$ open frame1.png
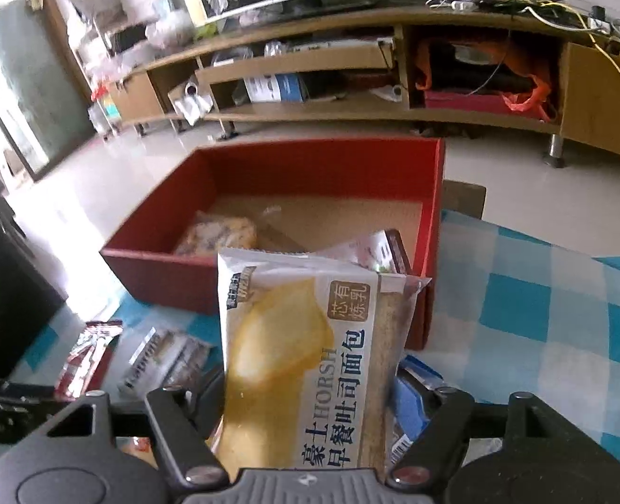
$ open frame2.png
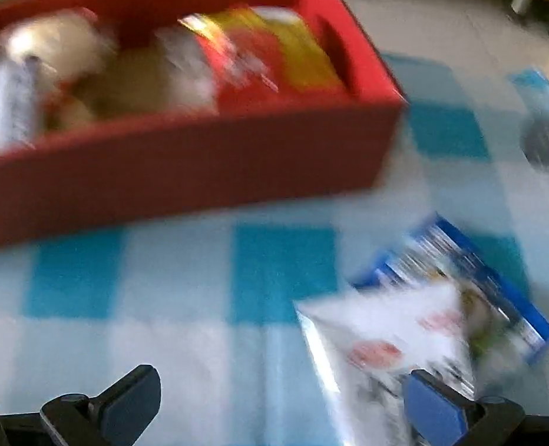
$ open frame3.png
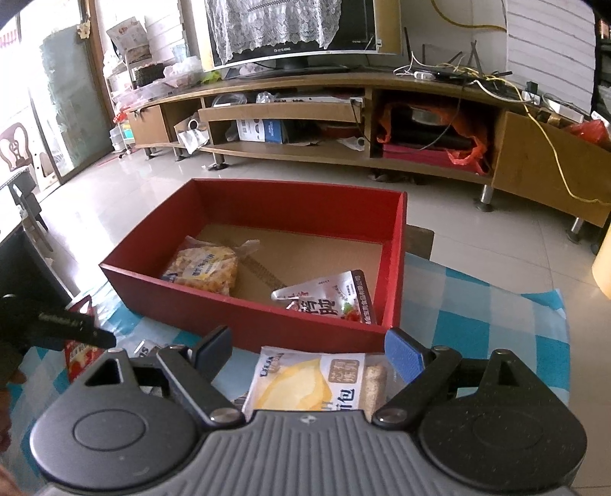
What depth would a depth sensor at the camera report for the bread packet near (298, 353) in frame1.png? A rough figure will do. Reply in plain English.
Around 12 cm.
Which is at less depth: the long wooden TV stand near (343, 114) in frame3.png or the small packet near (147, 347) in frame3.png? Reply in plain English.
Pretty sure it's the small packet.
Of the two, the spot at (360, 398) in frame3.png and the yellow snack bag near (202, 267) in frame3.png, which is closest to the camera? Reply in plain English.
The spot at (360, 398) in frame3.png, I think.
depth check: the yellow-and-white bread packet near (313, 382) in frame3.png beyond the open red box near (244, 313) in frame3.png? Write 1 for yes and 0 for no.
0
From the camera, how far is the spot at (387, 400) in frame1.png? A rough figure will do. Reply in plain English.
It's roughly 12 cm from the lens.
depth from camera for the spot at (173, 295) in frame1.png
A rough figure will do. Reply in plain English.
Roughly 29 cm.
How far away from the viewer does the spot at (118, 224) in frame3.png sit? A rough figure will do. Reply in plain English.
Its depth is about 101 cm.
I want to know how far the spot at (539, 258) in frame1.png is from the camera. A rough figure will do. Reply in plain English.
About 26 cm from the camera.
